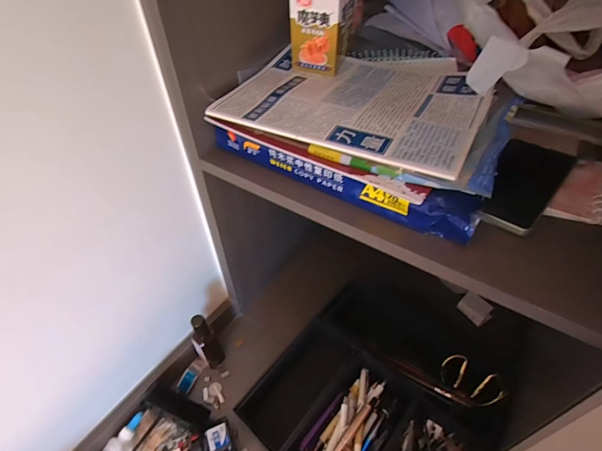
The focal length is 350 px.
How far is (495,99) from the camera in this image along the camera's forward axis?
39.6cm

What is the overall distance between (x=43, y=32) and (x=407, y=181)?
576 millimetres

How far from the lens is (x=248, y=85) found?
457mm

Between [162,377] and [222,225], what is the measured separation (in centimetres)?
27.2

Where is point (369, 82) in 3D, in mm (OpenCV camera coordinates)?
(89, -186, 451)

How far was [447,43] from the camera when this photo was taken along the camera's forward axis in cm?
49.8

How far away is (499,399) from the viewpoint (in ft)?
1.727

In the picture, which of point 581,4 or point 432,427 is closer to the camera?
point 581,4

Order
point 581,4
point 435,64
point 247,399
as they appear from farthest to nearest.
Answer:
point 247,399, point 435,64, point 581,4

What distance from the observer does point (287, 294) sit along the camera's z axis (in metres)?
0.758

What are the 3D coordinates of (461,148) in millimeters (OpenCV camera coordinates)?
(153, -73, 331)

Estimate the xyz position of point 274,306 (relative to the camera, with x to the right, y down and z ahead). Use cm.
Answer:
(-5.7, 17.4, 74.7)

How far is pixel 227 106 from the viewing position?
41.9cm

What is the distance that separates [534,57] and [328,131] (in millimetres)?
200

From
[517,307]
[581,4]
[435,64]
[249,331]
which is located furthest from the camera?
[249,331]

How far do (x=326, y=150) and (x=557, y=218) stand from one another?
0.253 m

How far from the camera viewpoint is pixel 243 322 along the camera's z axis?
0.713 meters

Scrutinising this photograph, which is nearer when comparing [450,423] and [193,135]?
[193,135]

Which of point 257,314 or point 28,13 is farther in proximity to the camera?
point 257,314

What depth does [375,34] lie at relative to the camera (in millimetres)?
571

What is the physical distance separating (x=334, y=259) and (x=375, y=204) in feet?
1.313

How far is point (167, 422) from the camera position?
0.576m

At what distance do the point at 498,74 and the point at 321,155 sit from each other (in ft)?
0.624
